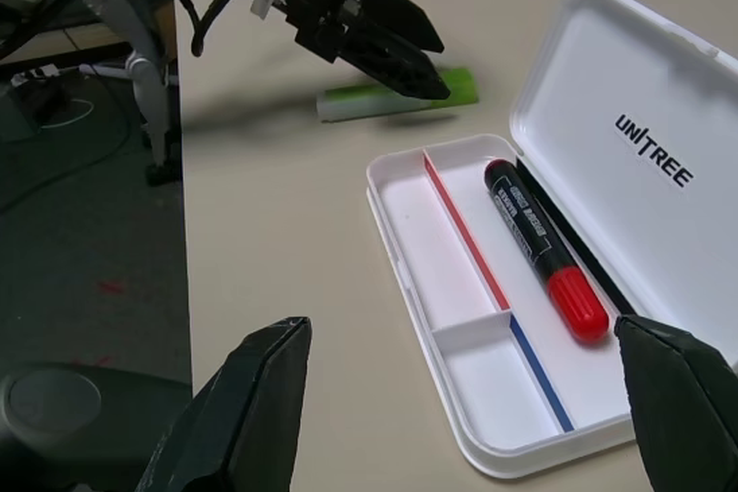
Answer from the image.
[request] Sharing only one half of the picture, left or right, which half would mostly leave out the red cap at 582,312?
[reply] Left
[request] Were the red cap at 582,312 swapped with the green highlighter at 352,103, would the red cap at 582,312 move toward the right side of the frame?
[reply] No
